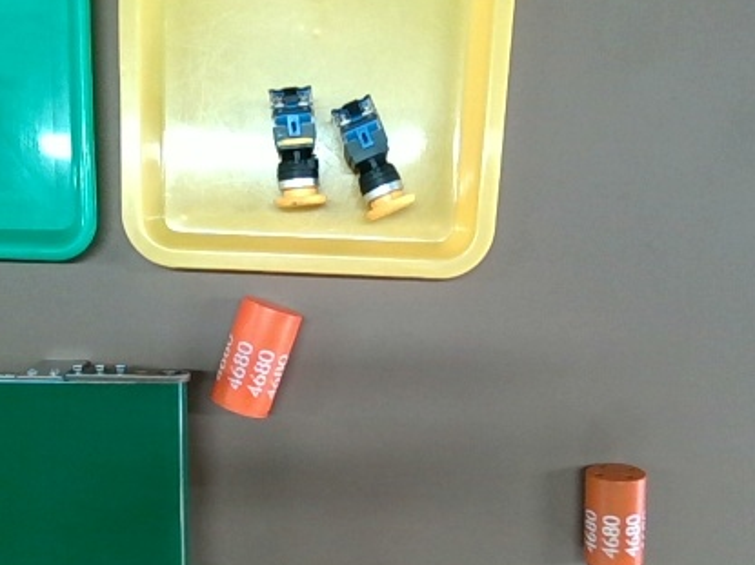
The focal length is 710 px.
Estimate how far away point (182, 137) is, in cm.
51.0
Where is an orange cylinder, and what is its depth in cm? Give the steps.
Position in the image: (615, 485)
Edges: (584, 519), (644, 519)
Apparent span = 644 - 584 = 60 px
Actual span: about 4.4 cm
Depth = focal length * actual span / apparent span = 710 * 4.4 / 60 = 52.1 cm
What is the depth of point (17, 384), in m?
0.471
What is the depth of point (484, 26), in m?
0.487
